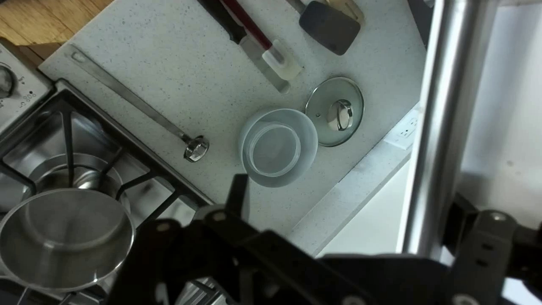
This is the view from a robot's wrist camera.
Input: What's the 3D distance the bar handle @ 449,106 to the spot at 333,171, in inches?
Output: My estimate is 28 inches.
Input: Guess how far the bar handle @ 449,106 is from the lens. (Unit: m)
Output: Estimated at 0.12 metres.
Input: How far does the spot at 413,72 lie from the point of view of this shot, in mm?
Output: That's 835 millimetres.
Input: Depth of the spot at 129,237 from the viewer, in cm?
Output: Depth: 49 centimetres.
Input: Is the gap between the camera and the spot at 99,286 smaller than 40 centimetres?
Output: no
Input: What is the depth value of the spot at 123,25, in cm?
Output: Roughly 52 centimetres.
